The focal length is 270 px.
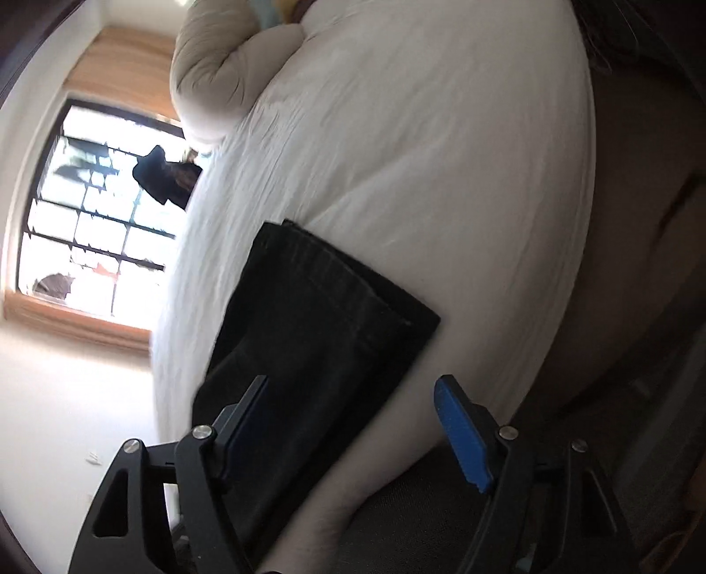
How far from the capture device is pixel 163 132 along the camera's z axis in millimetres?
1737

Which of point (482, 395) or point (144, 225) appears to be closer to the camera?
point (482, 395)

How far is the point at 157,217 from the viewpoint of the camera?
7.117 ft

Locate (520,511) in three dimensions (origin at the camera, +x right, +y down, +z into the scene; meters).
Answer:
(0.039, 0.049, 0.041)

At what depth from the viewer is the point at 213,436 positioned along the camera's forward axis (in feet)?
0.23

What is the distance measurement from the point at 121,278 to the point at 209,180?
243.7 cm

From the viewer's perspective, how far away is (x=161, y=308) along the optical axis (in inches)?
32.69

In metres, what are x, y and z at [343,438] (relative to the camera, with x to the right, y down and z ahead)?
(-0.007, 0.084, 0.158)

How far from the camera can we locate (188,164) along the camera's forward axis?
172.1cm

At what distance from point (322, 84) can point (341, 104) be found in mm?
133

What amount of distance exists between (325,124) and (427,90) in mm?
134

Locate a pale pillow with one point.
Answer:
[212,74]

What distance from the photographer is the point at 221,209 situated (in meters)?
0.47

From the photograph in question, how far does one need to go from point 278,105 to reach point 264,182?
300 mm

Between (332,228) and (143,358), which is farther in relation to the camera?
(143,358)

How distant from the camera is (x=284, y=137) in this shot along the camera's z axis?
340 millimetres

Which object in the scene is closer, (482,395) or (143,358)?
(482,395)

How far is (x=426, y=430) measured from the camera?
0.438ft
